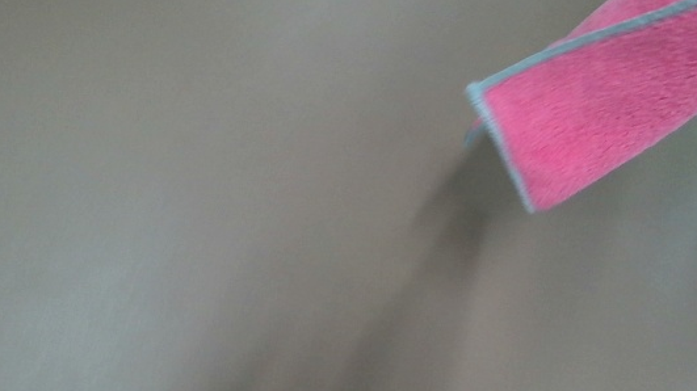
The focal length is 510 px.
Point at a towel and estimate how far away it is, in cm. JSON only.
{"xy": [683, 36], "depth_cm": 26.3}
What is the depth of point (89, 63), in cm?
36.0
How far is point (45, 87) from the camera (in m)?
0.35
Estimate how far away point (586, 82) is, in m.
0.28
